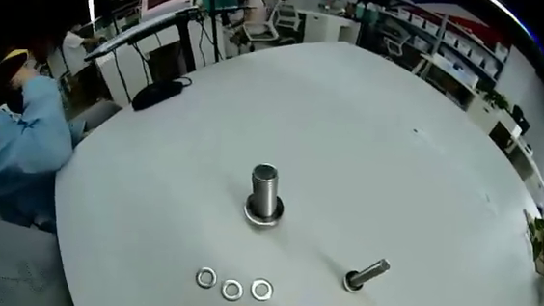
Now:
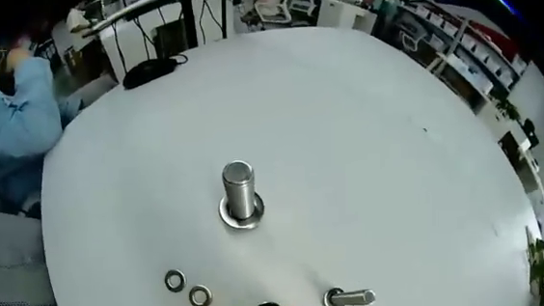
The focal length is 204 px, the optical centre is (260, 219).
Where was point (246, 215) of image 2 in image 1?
[269, 213]
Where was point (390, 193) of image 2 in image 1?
[389, 188]
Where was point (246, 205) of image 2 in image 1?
[271, 202]
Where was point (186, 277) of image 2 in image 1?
[217, 274]
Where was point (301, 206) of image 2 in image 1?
[314, 204]
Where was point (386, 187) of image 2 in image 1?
[385, 184]
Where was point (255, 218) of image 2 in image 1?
[276, 216]
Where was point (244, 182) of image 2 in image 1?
[271, 180]
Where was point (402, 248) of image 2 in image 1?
[406, 235]
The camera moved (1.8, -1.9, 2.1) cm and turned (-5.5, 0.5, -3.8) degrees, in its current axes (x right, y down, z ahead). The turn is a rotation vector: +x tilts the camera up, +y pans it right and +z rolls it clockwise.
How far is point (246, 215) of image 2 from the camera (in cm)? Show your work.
Match in image 1: (269, 213)
Lens distortion: small
Corrected for the turn = (269, 213) rotated by (5.5, -0.5, 3.8) degrees = (268, 194)
Shift in x = 268 - 246 = 22 px
Pixels from centre = 268 - 260 = 8 px
Depth = (focal length * move right - pixels from centre * move ahead) / shift = (204 * 1.8 - 8 * 2.1) / 22 = (367.2 - 16.8) / 22 = 350.4 / 22 = 15.9 cm
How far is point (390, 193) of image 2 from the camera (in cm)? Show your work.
Match in image 1: (389, 188)
Lens distortion: too large to triangulate
Depth by eye ≈ 19.2 cm
